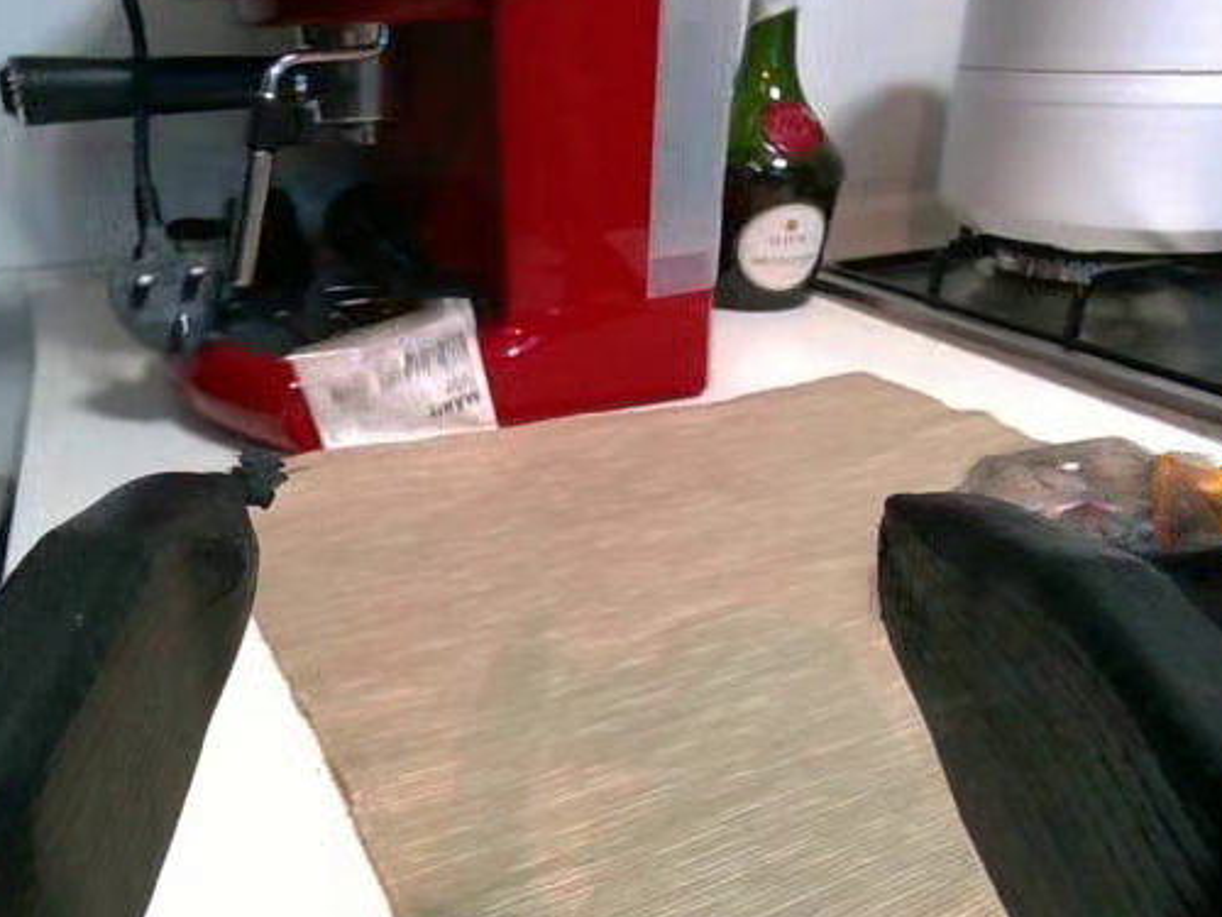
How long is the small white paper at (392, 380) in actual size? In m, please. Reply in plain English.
The physical length of the small white paper at (392, 380) comes to roughly 0.072 m.
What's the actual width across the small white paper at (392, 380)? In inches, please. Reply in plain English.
Side to side, the width of the small white paper at (392, 380) is about 1.9 in.
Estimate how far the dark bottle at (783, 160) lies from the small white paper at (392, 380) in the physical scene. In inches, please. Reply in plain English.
The estimated distance from the dark bottle at (783, 160) to the small white paper at (392, 380) is 11.9 in.
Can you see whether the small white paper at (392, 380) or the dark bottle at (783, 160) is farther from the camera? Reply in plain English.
Of the pair the small white paper at (392, 380) and the dark bottle at (783, 160), the one farther out is the dark bottle.
